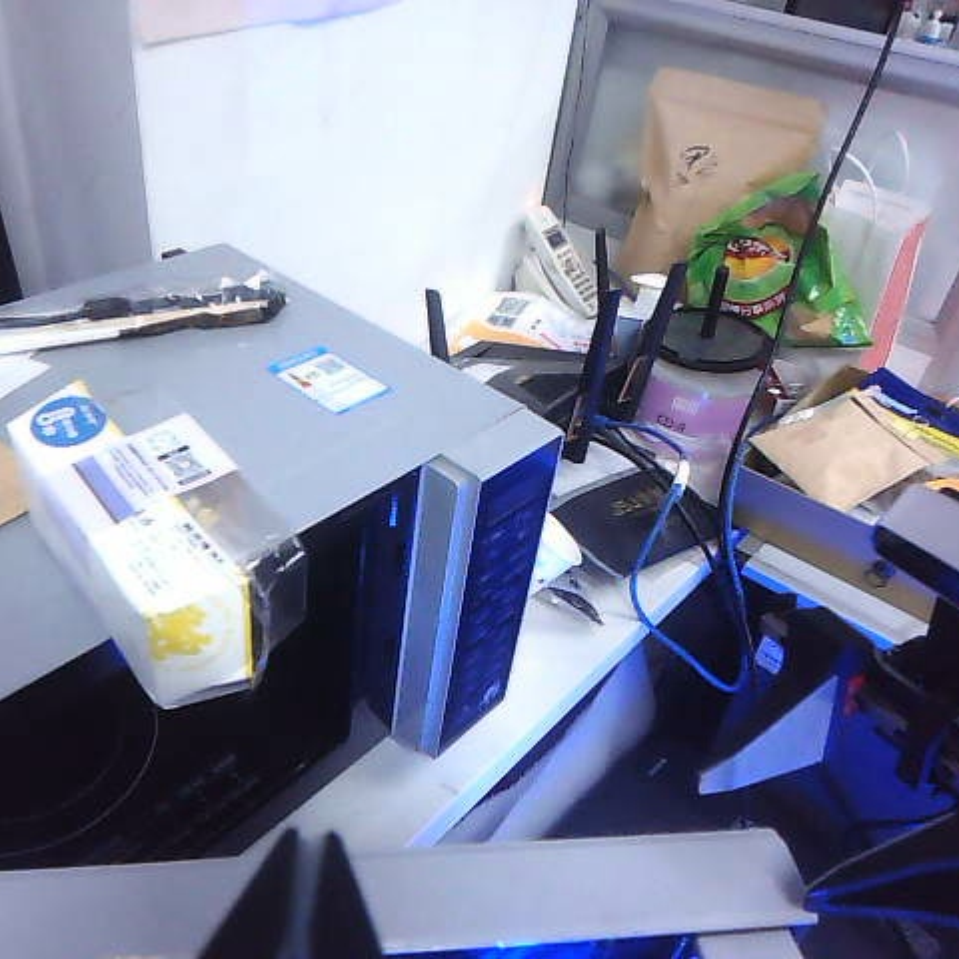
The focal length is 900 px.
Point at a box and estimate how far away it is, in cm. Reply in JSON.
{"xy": [192, 574], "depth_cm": 31.8}
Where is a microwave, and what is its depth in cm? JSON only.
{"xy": [410, 488], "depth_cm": 48.7}
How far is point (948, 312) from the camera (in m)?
1.058
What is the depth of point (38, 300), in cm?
57.8
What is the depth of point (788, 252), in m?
1.001
